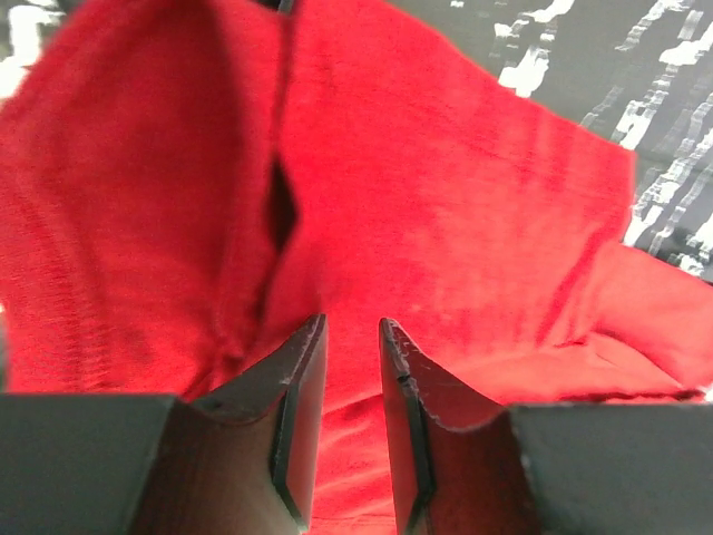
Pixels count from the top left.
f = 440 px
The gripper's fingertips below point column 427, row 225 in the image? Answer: yes
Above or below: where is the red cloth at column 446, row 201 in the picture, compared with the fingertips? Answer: above
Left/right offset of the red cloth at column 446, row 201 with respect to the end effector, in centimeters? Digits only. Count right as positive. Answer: 3.5
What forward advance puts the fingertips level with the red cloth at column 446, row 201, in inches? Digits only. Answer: 1.7
